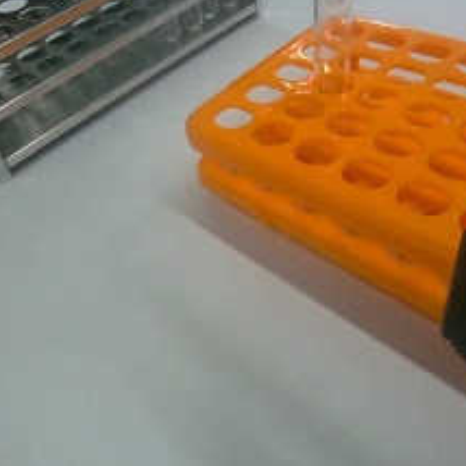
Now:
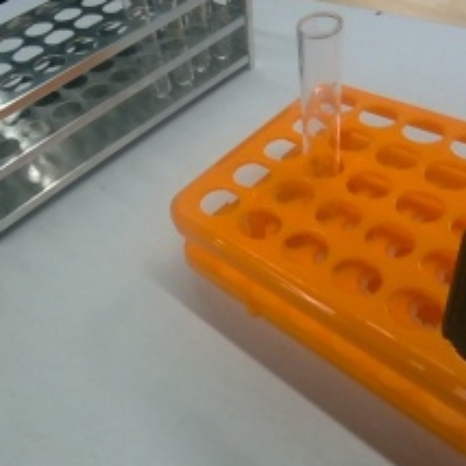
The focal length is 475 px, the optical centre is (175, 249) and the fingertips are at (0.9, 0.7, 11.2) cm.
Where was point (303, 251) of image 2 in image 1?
[314, 156]
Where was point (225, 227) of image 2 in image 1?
[239, 137]
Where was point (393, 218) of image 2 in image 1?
[400, 125]
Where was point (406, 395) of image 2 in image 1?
[411, 283]
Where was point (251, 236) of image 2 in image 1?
[265, 144]
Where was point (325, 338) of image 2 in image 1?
[332, 237]
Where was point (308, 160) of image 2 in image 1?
[317, 80]
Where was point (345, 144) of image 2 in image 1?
[354, 66]
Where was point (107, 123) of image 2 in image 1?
[115, 69]
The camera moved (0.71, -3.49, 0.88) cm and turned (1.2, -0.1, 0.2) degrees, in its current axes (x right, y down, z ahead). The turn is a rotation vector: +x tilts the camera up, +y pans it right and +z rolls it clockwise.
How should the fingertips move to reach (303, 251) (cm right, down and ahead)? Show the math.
Same point in image 1: (314, 156)
Lens distortion: small
Corrected for the turn = (314, 156) rotated by (-1.2, 0.1, -0.2) degrees = (314, 166)
Disparity in y = 166 - 251 = -85 px
Pixels from centre = 166 - 249 = -83 px
Depth = (focal length * move down - pixels from centre * move ahead) / disparity = (475 * (-3.49) - (-83) * 0.88) / (-85) = (-1657.75 - (-73.04)) / (-85) = -1584.71 / (-85) = 18.6 cm
Right of the camera = (x - centre x) * depth / focal length = (303 - 175) * 18.6 / 475 = 5.0 cm
Down from the camera = (y - centre y) * depth / focal length = (251 - 249) * 18.6 / 475 = 0.1 cm
From the fingertips = (right, down, depth) - fingertips = (5.0, 0.1, 18.6) - (0.9, 0.7, 11.2) = (4.1, -0.6, 7.4) cm
Would the fingertips close on that exact spot? no
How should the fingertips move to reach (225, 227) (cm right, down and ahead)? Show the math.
Same point in image 1: (239, 137)
Lens distortion: small
Corrected for the turn = (239, 137) rotated by (-1.2, 0.1, -0.2) degrees = (239, 147)
Disparity in y = 147 - 227 = -80 px
Pixels from centre = 147 - 249 = -102 px
Depth = (focal length * move down - pixels from centre * move ahead) / disparity = (475 * (-3.49) - (-102) * 0.88) / (-80) = (-1657.75 - (-89.76)) / (-80) = -1567.99 / (-80) = 19.6 cm
Right of the camera = (x - centre x) * depth / focal length = (225 - 175) * 19.6 / 475 = 2.1 cm
Down from the camera = (y - centre y) * depth / focal length = (227 - 249) * 19.6 / 475 = -0.9 cm
From the fingertips = (right, down, depth) - fingertips = (2.1, -0.9, 19.6) - (0.9, 0.7, 11.2) = (1.2, -1.6, 8.4) cm
Would the fingertips close on that exact spot? no
